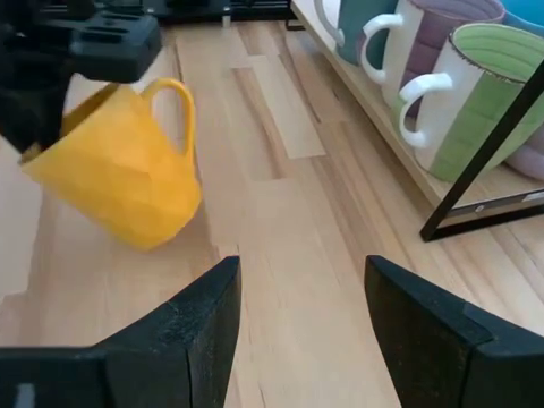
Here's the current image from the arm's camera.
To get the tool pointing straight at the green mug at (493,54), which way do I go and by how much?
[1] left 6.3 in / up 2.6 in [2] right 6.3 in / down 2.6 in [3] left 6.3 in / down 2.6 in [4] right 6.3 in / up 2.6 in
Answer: [4] right 6.3 in / up 2.6 in
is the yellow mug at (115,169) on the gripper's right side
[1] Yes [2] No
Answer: [2] No
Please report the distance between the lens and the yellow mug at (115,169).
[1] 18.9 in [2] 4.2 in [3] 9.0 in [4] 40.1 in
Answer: [3] 9.0 in
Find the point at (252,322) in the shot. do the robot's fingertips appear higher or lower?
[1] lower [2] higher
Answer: [2] higher
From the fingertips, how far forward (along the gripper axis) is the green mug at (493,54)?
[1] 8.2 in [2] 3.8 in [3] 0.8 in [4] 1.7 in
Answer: [1] 8.2 in
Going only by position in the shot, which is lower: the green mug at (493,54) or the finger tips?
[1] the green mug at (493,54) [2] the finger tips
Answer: [2] the finger tips
